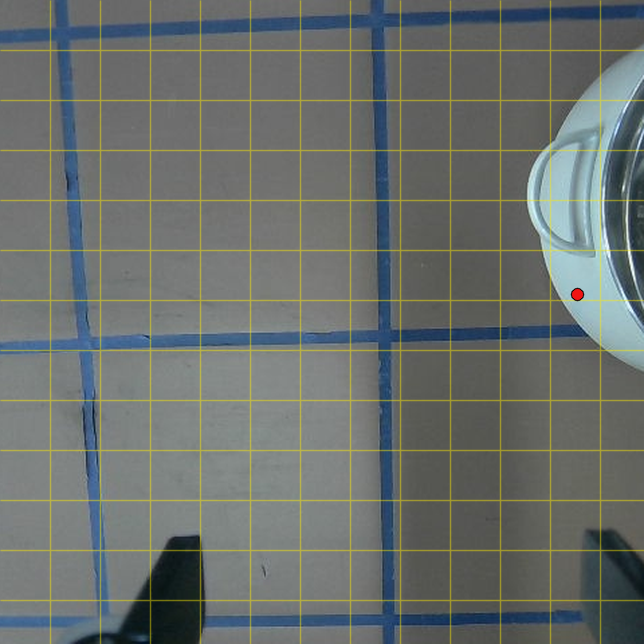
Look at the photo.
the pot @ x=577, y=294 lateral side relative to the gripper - Right
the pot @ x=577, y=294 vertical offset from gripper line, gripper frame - Up by 2.0 inches
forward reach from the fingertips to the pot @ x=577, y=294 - 10.6 inches
